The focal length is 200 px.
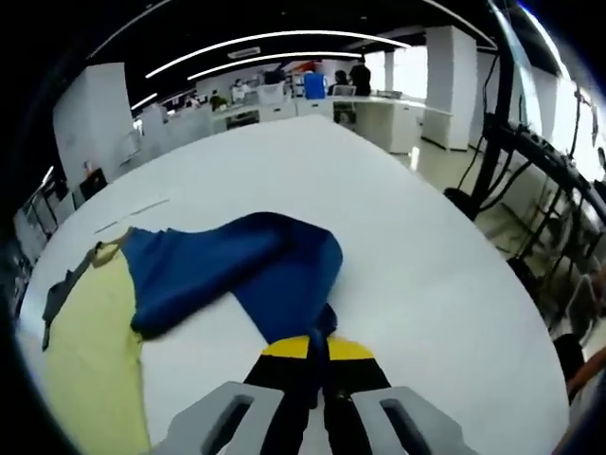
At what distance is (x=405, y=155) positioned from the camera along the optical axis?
2.41 metres

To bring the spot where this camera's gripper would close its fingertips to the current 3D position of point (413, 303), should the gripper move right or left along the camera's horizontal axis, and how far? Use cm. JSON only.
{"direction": "right", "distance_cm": 6.8}

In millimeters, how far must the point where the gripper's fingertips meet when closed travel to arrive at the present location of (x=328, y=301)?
25

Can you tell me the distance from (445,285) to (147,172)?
35.27 inches

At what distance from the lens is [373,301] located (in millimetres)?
147

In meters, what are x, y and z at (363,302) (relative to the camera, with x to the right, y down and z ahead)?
(0.038, 0.046, 0.148)

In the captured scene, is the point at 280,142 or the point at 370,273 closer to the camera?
the point at 370,273

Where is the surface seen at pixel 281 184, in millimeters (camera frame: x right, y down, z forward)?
(-49, -91, 296)

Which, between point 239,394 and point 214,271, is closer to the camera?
point 239,394

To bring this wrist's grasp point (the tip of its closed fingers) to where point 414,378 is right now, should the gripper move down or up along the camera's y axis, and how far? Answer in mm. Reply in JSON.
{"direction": "down", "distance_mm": 35}

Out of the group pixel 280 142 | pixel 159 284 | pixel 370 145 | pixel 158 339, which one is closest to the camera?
pixel 158 339

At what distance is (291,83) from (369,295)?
6.10 meters

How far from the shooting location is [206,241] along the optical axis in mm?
202

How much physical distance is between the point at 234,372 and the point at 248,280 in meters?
0.08

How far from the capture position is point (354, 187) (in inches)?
10.78

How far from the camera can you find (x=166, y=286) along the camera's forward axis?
0.511 ft

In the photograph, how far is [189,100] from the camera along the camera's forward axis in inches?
114.09

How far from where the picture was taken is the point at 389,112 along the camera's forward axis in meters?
2.06

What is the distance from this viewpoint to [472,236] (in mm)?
189

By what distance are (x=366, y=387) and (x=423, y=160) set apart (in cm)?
295.5

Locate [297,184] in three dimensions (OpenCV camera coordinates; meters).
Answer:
(-0.024, -0.089, 0.291)

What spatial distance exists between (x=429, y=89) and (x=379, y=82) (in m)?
1.71

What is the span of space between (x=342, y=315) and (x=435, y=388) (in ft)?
0.30

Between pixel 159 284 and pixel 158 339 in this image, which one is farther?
pixel 159 284

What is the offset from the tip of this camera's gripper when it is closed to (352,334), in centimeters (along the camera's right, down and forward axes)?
(1.6, 0.9, 0.3)

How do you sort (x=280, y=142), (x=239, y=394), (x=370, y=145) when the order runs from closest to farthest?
(x=239, y=394) → (x=370, y=145) → (x=280, y=142)

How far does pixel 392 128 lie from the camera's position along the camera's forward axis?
2142 mm
